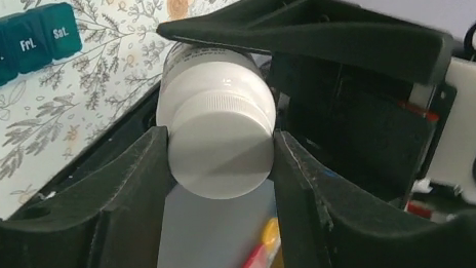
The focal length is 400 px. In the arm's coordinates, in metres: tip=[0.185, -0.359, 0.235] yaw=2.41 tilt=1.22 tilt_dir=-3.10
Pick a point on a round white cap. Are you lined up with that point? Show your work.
Round white cap: pixel (220, 132)
Spot straight below the gripper: (221, 138)
Error right in the picture: about -0.010 m
Error up in the picture: about 0.005 m
Picture right, in the arm's axes = (cos(yaw), sin(yaw)) = (cos(2.41), sin(2.41)) = (-0.744, 0.668)
Picture up, in the arm's axes = (-sin(yaw), cos(yaw)) = (-0.668, -0.744)
Move = error right * picture right + error up * picture up = -0.010 * (-0.744, 0.668) + 0.005 * (-0.668, -0.744) = (0.004, -0.010) m
Target = tip + move = (0.185, -0.359) + (0.004, -0.010) = (0.189, -0.369) m
Length of the move = sqrt(0.004^2 + (-0.010)^2) = 0.011 m
Lined up (within 0.02 m)? 0.011 < 0.02, so yes
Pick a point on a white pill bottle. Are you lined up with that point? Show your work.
White pill bottle: pixel (215, 102)
Spot straight below the gripper: (221, 138)
Error right in the picture: about -0.008 m
Error up in the picture: about 0.015 m
Picture right, in the arm's axes = (cos(yaw), sin(yaw)) = (cos(2.41), sin(2.41)) = (-0.744, 0.668)
Picture up, in the arm's axes = (-sin(yaw), cos(yaw)) = (-0.668, -0.744)
Move = error right * picture right + error up * picture up = -0.008 * (-0.744, 0.668) + 0.015 * (-0.668, -0.744) = (-0.004, -0.017) m
Target = tip + move = (0.185, -0.359) + (-0.004, -0.017) = (0.181, -0.376) m
Length of the move = sqrt((-0.004)^2 + (-0.017)^2) = 0.017 m
Lined up (within 0.02 m)? 0.017 < 0.02, so yes
